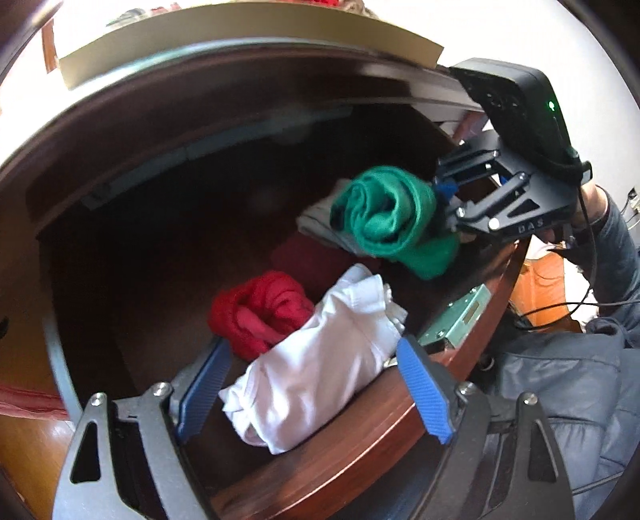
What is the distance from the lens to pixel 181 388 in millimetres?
69

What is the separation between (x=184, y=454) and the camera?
4.7 centimetres

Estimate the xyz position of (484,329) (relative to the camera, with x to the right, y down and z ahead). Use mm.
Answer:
(114, 38, 129)

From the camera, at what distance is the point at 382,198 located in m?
0.152

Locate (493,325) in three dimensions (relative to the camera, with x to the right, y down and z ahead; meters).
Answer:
(0.126, 0.037, 0.132)

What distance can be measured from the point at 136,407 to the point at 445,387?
110 mm

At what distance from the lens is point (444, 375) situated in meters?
0.080

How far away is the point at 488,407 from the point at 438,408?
0.74 inches

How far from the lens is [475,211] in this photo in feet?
0.416

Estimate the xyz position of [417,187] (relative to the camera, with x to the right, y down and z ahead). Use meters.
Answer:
(0.069, -0.056, 0.143)

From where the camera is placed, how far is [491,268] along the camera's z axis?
0.175 m

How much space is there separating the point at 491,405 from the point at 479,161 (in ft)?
0.542

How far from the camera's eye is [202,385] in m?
0.076

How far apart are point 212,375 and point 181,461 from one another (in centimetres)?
4.5

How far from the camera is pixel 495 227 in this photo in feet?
0.378

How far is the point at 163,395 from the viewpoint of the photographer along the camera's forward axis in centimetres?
6.4
